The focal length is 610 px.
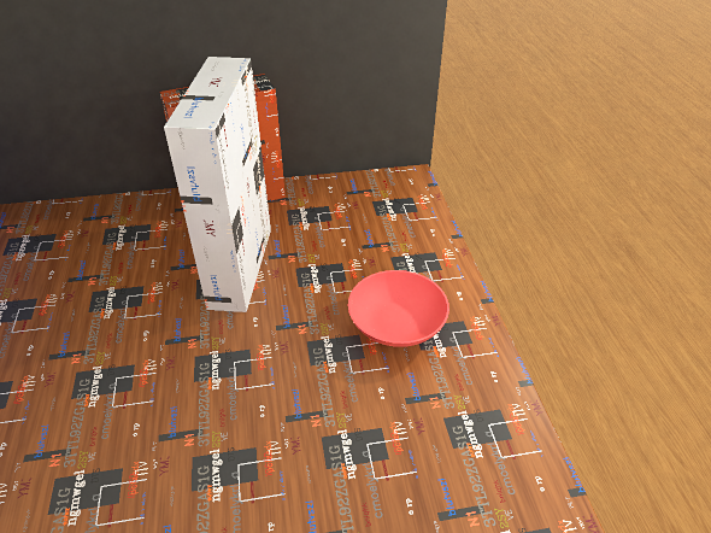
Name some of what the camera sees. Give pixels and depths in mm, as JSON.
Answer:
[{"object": "bowl", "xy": [398, 308], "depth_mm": 896}, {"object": "box", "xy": [222, 180], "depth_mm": 737}]

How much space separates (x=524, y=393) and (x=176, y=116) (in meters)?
0.555

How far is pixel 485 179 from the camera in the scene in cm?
246.9

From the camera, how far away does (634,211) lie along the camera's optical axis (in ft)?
7.585

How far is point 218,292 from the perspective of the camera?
2.855 ft

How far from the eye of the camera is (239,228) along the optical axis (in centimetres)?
82.3

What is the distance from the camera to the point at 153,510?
0.673 metres

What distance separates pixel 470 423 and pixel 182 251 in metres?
0.537

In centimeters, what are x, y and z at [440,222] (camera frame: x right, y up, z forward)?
(14.8, 7.7, 105.4)

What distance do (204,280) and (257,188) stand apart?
0.163 m

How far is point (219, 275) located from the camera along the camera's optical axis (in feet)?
2.779

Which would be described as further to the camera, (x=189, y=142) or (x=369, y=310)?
(x=369, y=310)

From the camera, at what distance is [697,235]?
2.206 metres

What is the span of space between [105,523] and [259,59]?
28.46 inches

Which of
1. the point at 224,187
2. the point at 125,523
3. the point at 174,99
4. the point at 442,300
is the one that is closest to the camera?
the point at 125,523

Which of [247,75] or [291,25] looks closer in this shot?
[247,75]

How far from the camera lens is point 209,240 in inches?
31.67

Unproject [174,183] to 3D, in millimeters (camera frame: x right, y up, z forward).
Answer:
(-340, 155, 1140)
